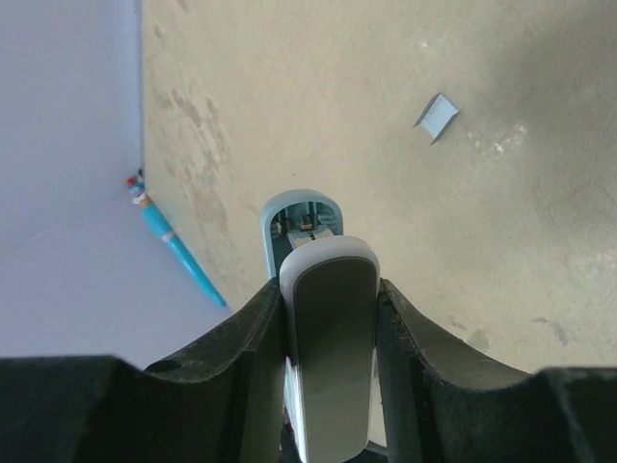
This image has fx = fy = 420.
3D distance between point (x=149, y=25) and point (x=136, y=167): 0.42 meters
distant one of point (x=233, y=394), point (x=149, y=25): Point (x=149, y=25)
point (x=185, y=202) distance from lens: 0.61 meters
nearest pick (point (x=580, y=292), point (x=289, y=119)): Point (x=580, y=292)
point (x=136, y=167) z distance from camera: 0.76 meters
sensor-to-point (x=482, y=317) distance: 0.25 meters
